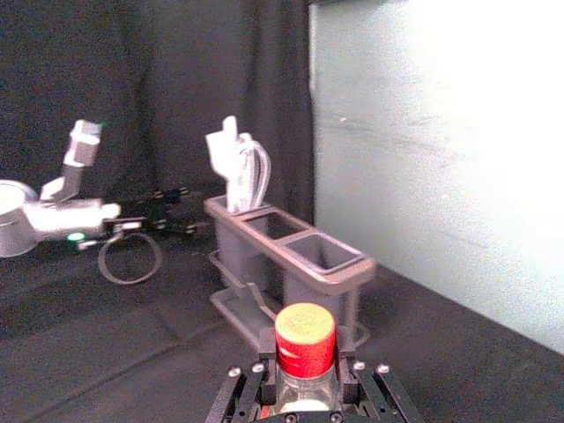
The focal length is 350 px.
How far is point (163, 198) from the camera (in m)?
0.559
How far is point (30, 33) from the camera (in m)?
0.708
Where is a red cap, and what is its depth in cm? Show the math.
Pixel: (304, 326)
Endpoints: (305, 303), (305, 377)
Apparent size = 377 − 303 = 74 px
True size ≈ 3.0 cm
Distance from the camera = focal length × true size / apparent size = 350 × 3.0 / 74 = 14.2 cm
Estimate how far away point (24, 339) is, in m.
0.444
